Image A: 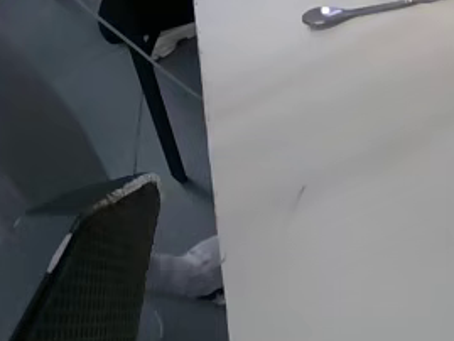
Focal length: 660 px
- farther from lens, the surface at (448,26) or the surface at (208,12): surface at (208,12)
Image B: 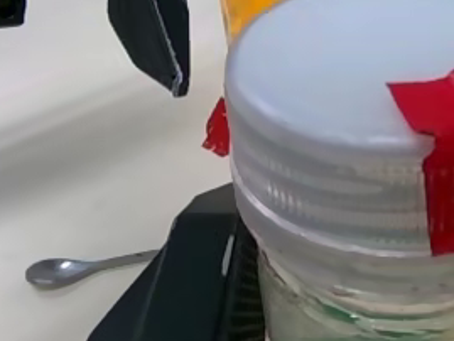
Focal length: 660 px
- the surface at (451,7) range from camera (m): 0.066
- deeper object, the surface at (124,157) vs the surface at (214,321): surface at (124,157)
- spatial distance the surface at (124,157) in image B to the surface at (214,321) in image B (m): 0.327
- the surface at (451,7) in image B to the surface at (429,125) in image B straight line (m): 0.020
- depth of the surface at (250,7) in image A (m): 0.422
